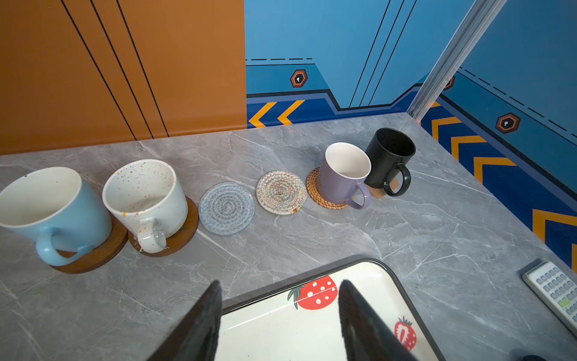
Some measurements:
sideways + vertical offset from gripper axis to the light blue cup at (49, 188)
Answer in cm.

31.2 cm to the left; 4.8 cm down

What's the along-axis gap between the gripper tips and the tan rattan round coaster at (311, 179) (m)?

0.342 m

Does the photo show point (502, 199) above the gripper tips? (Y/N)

Y

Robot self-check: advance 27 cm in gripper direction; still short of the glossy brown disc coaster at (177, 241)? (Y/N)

N

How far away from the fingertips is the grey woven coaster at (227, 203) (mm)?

314 mm

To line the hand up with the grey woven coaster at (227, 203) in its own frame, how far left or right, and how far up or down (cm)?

10.1 cm to the left; 13.0 cm down

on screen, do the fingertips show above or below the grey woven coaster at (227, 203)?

below

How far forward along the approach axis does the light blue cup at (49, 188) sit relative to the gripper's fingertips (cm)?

18.1 cm

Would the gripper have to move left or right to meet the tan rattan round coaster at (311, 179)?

right

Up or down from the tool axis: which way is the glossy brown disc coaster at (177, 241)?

down

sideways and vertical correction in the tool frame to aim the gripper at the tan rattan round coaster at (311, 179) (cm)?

7.2 cm to the right; 12.1 cm down

